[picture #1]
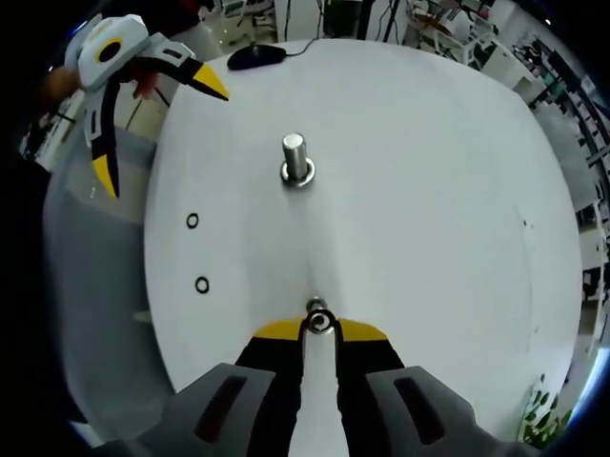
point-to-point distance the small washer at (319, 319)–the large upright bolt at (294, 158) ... 12.8 cm
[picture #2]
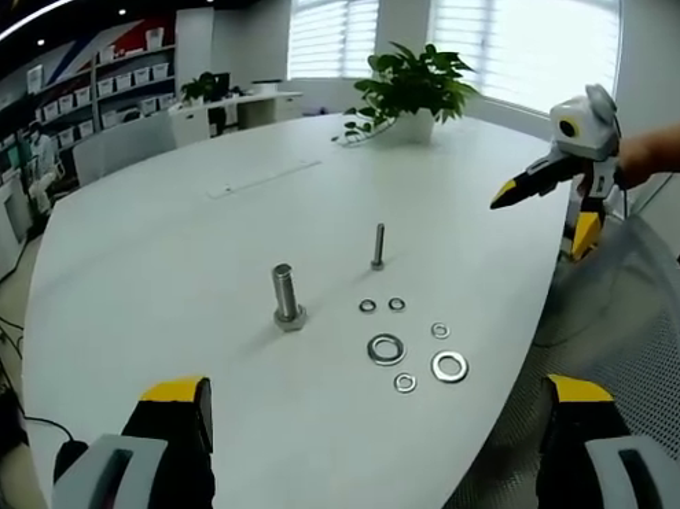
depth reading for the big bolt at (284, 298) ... 26.2 cm
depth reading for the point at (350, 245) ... 41.1 cm
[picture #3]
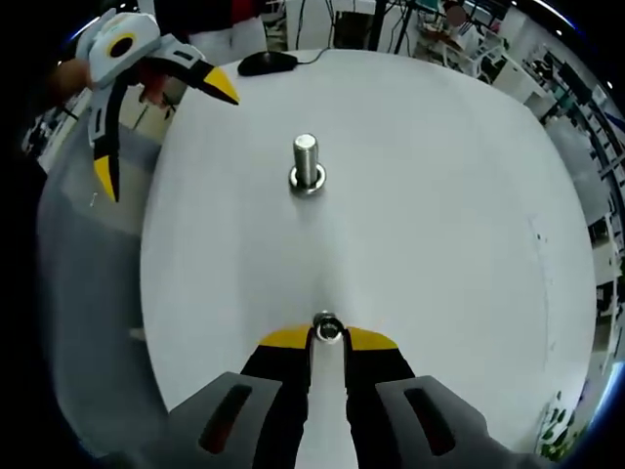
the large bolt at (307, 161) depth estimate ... 15.7 cm
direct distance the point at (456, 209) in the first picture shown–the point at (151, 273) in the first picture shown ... 39.2 cm
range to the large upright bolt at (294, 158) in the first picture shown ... 16.3 cm
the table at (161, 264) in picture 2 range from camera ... 36.7 cm
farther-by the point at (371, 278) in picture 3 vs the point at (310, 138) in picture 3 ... 3.7 cm
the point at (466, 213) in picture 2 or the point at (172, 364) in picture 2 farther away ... the point at (466, 213) in picture 2
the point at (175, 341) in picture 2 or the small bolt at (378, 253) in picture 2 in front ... the point at (175, 341) in picture 2
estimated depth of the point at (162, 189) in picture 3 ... 20.9 cm
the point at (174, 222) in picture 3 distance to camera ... 19.6 cm
